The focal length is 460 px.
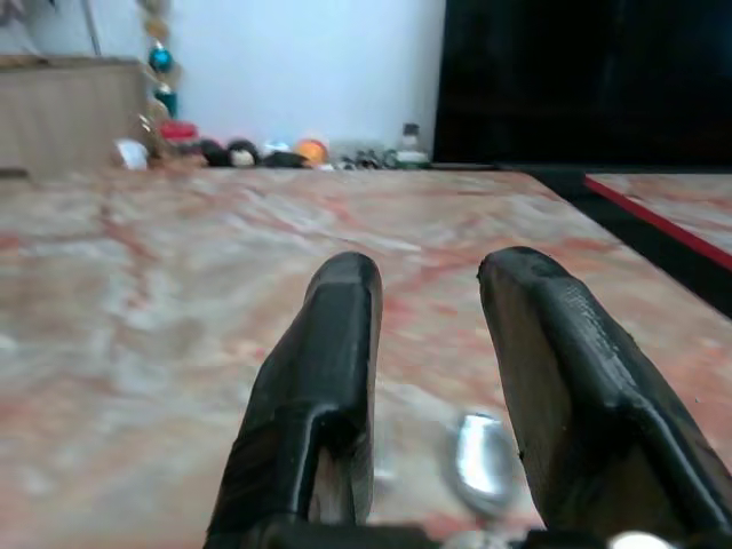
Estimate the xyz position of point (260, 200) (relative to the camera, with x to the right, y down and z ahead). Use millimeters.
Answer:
(-165, -112, 727)

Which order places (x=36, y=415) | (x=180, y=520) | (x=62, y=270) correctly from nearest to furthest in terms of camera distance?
(x=180, y=520), (x=36, y=415), (x=62, y=270)

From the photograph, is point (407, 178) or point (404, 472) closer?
point (404, 472)

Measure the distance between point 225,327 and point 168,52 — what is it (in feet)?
3.917

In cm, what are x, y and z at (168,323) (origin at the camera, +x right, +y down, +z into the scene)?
(-17.1, 4.5, 40.1)

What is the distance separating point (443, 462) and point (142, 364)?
233 millimetres

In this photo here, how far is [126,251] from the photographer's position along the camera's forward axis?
53.6 cm

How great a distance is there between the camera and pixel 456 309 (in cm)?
43.7

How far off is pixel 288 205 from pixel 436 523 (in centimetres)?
54.0

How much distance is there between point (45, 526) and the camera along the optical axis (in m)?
0.232

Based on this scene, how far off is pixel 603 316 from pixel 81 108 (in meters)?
1.206

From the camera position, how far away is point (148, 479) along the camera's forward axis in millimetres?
257

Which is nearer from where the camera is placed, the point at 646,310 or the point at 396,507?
the point at 396,507

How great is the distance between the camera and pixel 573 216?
27.26 inches

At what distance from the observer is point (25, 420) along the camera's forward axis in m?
0.296

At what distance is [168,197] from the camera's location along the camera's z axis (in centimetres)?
74.3

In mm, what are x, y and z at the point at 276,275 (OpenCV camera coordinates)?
(-94, 4, 489)

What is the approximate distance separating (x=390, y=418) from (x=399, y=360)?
0.208 feet

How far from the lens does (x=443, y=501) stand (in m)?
0.251

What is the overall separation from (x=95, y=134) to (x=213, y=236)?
70.4 centimetres

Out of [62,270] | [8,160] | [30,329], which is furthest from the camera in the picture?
[8,160]

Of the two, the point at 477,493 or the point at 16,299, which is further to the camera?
the point at 16,299

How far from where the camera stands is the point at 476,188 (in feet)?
2.737
